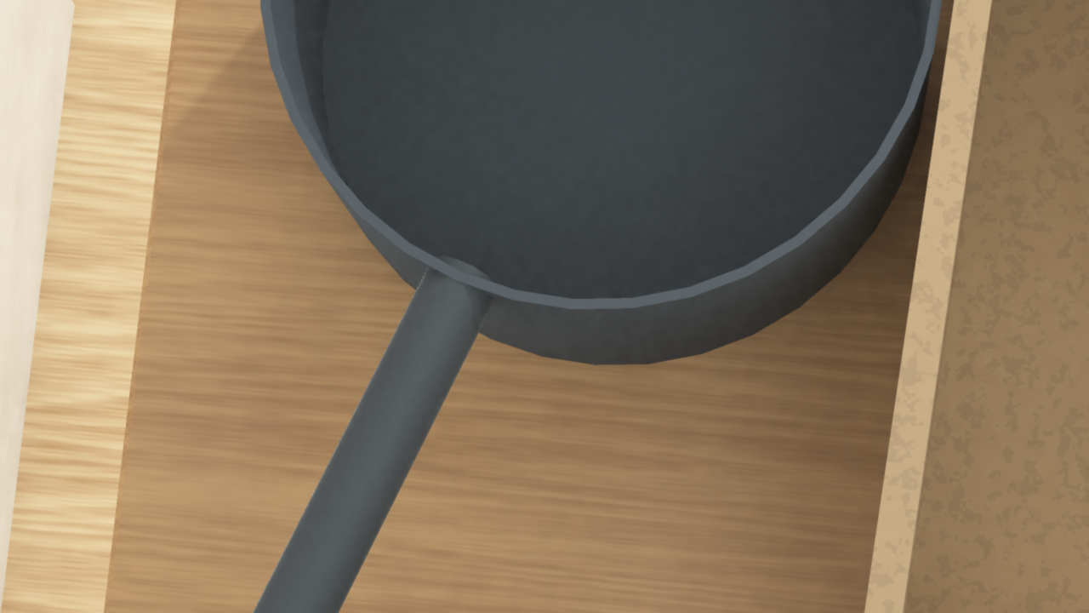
From the lens, the spot at <578, 482> is about 1.47m away.
The distance between the camera and the spot at <457, 176> comes out to 1.49m.
The spot at <1047, 471> and the spot at <351, 532> are 0.24m apart.
The spot at <351, 532> has a depth from the camera of 1.35m.
